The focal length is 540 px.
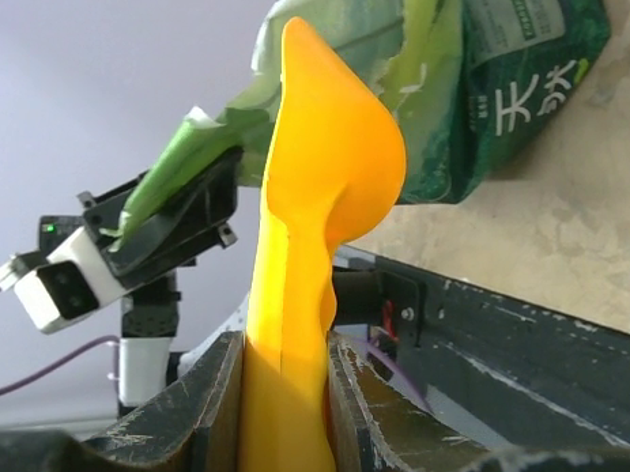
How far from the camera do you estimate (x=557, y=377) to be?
0.37m

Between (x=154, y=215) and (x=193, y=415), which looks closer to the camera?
(x=193, y=415)

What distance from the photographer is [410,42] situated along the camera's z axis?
0.30 m

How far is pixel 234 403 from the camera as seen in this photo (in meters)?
0.10

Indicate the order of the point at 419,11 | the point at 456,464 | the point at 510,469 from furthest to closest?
1. the point at 419,11
2. the point at 456,464
3. the point at 510,469

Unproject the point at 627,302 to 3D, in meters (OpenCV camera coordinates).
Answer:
(0.185, 0.040, 0.320)

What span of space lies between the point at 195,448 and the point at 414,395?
523mm

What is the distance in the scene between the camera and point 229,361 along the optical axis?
4.44 inches

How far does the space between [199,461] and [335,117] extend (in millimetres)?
130

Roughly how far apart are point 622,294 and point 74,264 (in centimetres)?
35.8

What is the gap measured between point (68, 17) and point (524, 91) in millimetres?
679

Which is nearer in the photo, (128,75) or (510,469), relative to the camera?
(510,469)

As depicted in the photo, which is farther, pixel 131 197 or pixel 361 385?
pixel 131 197

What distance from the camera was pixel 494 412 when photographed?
42.8 cm

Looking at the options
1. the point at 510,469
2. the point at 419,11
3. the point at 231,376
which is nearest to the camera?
the point at 510,469

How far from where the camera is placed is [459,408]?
477mm

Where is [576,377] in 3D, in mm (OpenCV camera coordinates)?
(171, 93, 350)

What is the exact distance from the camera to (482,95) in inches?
13.45

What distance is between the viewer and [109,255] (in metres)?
0.36

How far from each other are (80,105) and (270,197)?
73.0cm

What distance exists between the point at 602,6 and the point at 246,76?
59.2cm

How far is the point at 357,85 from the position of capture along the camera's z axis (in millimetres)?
190

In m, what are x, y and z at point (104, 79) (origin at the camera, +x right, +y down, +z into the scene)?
(-0.311, -0.229, 0.791)
